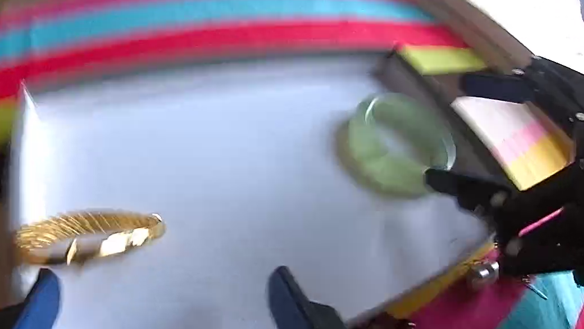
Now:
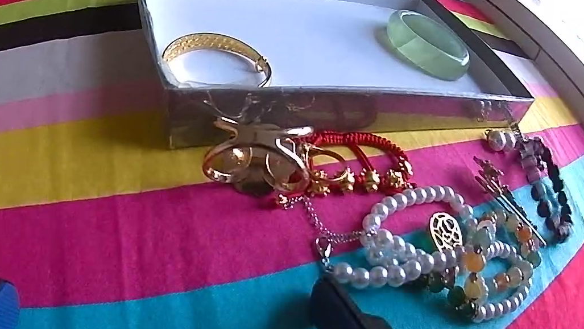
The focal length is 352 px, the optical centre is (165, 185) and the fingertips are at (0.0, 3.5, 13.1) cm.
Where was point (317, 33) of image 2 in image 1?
[254, 159]
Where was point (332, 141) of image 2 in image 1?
out of view
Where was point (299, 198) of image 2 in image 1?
out of view
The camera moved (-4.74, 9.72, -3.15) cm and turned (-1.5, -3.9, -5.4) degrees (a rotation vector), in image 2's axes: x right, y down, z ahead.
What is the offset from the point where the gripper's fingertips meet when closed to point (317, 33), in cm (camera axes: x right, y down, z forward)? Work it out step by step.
Same point in image 1: (254, 159)
Lens distortion: too large to triangulate
Depth by eye ≈ 21.6 cm
Right of the camera ≈ 10.8 cm
Down from the camera ≈ -10.8 cm
From the fingertips = (right, down, depth) - fingertips = (10.8, -10.8, 21.6) - (0.0, 3.5, 13.1) = (10.8, -14.3, 8.5) cm
Between the fingers? no
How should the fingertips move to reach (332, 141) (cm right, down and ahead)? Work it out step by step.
Same point in image 1: out of view, so can't triangulate
Depth by eye ≈ 15.3 cm
Right of the camera ≈ 7.9 cm
Down from the camera ≈ -2.1 cm
From the fingertips = (right, down, depth) - fingertips = (7.9, -2.1, 15.3) - (0.0, 3.5, 13.1) = (7.9, -5.6, 2.2) cm
Between the fingers? no
